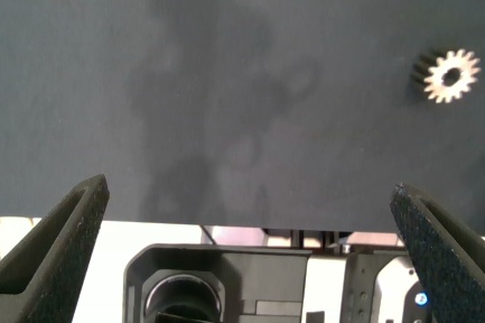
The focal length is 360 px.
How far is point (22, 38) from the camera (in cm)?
28.3
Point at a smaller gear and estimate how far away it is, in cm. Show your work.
Position in the image: (447, 71)
Endpoints: (444, 54), (454, 99)
Apparent span = sqrt((454 - 444)**2 + (99 - 54)**2) = 46 px
True span ~ 3.8 cm
Distance = focal length * true span / apparent span = 360 * 3.8 / 46 = 29.7 cm
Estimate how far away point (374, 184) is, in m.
0.367
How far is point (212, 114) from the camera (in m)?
0.324
